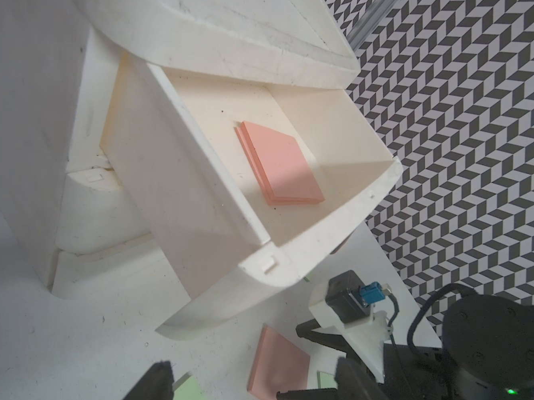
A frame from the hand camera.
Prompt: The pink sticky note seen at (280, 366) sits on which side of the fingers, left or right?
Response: right

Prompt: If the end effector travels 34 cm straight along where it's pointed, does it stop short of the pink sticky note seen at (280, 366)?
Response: no

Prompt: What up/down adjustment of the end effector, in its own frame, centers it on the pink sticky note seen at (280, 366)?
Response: down: 22.6 cm

